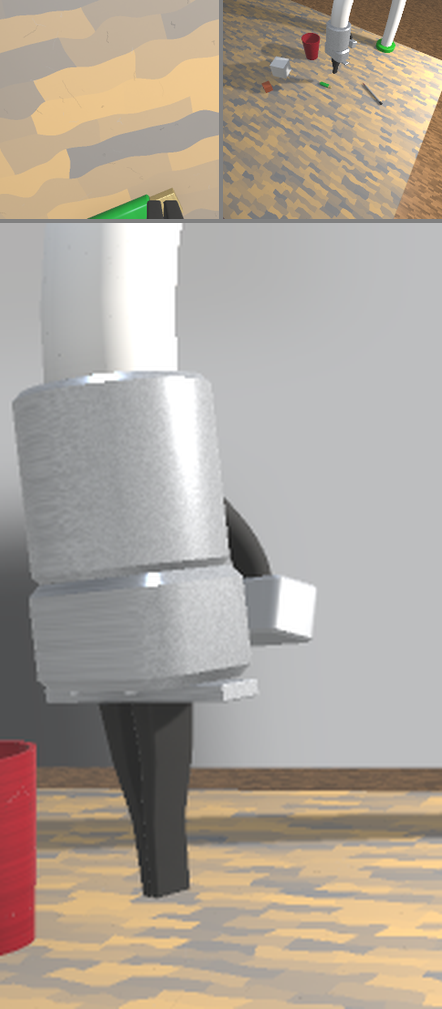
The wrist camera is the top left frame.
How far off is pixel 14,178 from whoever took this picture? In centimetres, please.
15.9 centimetres
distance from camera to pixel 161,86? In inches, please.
5.6 inches
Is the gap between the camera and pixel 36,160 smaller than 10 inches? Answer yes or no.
yes
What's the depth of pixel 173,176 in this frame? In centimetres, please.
15.7 centimetres
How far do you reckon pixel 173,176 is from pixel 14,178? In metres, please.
0.073 metres
